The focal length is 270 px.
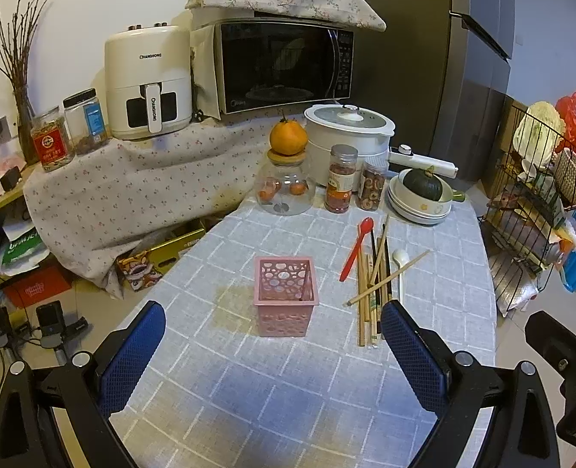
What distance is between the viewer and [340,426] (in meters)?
0.270

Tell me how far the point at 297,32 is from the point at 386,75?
0.418m

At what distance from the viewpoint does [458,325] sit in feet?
1.242

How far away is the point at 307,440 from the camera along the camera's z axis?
10.07 inches

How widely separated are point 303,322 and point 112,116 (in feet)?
2.122

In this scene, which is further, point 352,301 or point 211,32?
point 211,32

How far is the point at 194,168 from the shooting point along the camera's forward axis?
68.6 centimetres

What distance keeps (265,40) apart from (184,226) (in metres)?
0.560

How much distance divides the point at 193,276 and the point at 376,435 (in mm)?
391

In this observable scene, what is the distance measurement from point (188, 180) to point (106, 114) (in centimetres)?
31.0

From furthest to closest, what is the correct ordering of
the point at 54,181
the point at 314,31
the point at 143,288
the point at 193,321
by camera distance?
the point at 143,288 > the point at 314,31 > the point at 54,181 > the point at 193,321

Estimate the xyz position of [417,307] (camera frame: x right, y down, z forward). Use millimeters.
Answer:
(226, 128, 412)

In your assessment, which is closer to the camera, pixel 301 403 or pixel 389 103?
pixel 301 403

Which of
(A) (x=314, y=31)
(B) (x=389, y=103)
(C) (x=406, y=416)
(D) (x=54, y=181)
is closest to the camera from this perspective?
(C) (x=406, y=416)

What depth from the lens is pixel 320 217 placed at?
590 mm

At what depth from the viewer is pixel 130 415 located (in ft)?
0.817

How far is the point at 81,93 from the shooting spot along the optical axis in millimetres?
426

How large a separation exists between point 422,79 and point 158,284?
3.137 feet

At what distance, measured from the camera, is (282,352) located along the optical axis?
1.161ft

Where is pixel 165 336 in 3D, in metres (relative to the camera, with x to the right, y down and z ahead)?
(-0.186, 0.158, 0.354)

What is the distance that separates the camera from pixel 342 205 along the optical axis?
587 mm

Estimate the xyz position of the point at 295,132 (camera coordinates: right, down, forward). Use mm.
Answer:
(17, -205, 507)

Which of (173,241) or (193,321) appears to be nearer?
(193,321)
